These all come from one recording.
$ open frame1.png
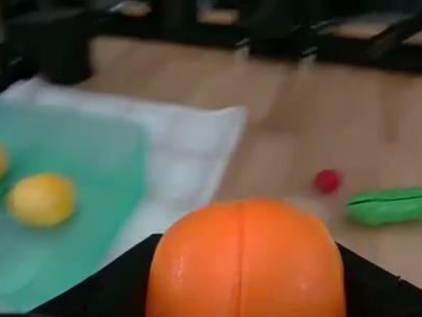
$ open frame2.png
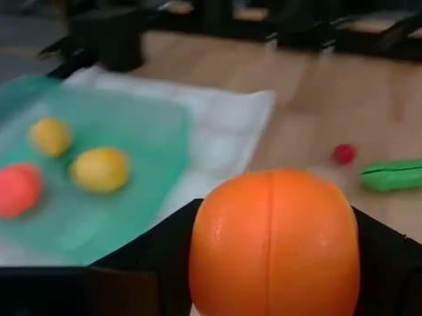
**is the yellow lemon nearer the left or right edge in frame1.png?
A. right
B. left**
B

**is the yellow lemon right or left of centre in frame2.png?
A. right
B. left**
B

